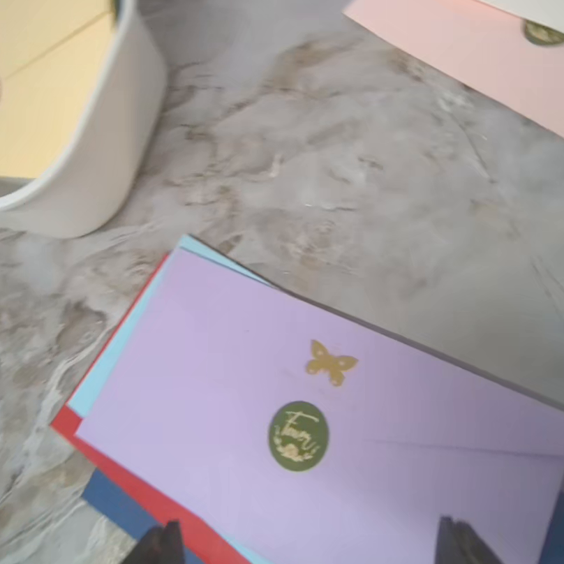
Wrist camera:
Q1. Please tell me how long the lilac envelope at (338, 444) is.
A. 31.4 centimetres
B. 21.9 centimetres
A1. B

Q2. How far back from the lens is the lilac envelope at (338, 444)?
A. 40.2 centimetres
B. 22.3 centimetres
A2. B

